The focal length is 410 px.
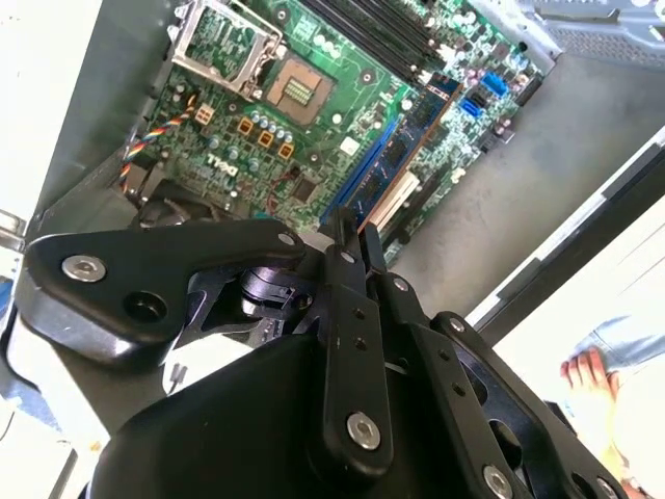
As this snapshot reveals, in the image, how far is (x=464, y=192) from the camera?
0.352m

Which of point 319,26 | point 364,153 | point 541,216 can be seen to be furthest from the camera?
point 364,153

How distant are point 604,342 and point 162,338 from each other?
1093 millimetres

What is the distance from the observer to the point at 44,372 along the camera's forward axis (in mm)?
68

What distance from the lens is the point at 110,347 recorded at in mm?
65

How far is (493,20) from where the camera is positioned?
11.98 inches

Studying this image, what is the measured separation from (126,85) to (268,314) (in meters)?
0.208

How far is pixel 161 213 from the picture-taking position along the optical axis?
0.859ft

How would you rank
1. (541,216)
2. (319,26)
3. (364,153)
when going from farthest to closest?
(364,153) → (319,26) → (541,216)

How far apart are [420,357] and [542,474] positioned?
0.108 ft

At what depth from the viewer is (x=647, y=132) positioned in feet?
0.749

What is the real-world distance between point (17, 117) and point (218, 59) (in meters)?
0.156

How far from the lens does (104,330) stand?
64 mm

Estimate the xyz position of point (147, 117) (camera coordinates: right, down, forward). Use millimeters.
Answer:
(-145, -103, 320)

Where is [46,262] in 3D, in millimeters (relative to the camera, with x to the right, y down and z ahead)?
(-47, 2, 68)

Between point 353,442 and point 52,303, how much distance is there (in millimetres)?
51

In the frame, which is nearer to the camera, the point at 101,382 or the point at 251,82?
the point at 101,382

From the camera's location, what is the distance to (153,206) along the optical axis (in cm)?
26.2

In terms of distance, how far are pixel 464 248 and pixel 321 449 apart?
283 mm

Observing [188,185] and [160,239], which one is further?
[188,185]

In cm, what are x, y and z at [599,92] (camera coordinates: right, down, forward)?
(18.0, -10.5, 27.3)

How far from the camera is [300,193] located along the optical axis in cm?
35.8

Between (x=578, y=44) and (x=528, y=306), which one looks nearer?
(x=528, y=306)
